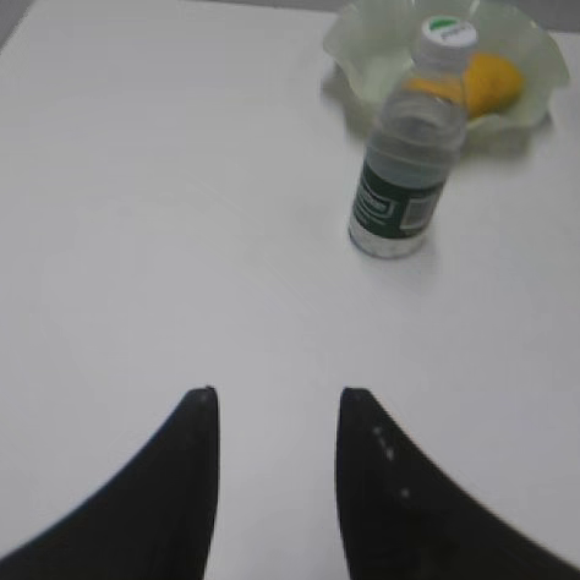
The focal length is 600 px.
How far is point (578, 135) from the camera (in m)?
0.548
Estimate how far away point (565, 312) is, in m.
0.425
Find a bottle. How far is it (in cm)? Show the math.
Position in the image: (417, 135)
Endpoints: (376, 121), (456, 153)
Size in pixels = sqrt((456 - 376)^2 + (153 - 121)^2) = 86 px
Real size: about 5.2 cm
Depth = focal length * real size / size in pixels = 600 * 5.2 / 86 = 36.3 cm
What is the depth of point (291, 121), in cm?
54.2
